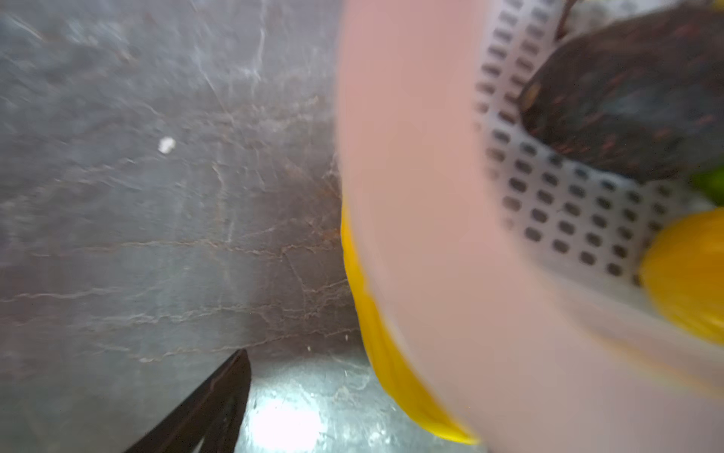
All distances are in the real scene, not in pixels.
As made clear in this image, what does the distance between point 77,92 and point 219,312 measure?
0.378 ft

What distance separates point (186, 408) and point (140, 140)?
0.112m

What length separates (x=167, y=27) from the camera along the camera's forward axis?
123mm

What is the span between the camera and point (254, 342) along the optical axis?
0.391ft

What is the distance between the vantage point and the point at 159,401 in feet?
0.372

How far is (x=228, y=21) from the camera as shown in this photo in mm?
126

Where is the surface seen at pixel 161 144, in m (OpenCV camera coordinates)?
(-0.093, -0.034, 0.119)

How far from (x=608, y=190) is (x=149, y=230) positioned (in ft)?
0.756

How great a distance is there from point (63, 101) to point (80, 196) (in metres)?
0.042

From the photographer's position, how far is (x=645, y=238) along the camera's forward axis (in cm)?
13.5

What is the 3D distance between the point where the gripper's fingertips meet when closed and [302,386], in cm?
4.3

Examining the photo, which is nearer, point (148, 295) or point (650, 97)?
point (650, 97)

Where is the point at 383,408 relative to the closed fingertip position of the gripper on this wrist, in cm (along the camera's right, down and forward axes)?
(1.2, 3.4, 2.9)

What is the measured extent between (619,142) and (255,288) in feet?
0.526

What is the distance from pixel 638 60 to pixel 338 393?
170 millimetres

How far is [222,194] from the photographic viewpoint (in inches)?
4.77

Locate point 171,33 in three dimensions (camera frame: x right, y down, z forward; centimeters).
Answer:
(-9.0, -8.5, 12.3)

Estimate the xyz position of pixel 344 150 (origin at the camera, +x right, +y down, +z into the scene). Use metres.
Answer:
(-0.006, -0.033, 0.125)

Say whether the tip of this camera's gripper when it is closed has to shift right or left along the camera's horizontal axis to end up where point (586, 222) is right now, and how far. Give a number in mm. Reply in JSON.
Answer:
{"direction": "right", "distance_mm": 120}

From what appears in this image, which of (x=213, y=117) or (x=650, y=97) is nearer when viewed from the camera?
(x=650, y=97)

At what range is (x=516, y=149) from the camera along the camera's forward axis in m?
0.132

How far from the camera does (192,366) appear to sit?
116 mm

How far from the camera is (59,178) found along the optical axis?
0.374 feet

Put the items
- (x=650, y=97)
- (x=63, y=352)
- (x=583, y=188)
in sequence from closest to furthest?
(x=650, y=97) → (x=63, y=352) → (x=583, y=188)

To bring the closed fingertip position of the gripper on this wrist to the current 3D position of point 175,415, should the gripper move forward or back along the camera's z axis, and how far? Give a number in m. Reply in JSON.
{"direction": "back", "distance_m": 0.030}

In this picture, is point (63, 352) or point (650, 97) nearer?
point (650, 97)

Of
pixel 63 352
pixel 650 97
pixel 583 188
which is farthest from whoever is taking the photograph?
pixel 583 188
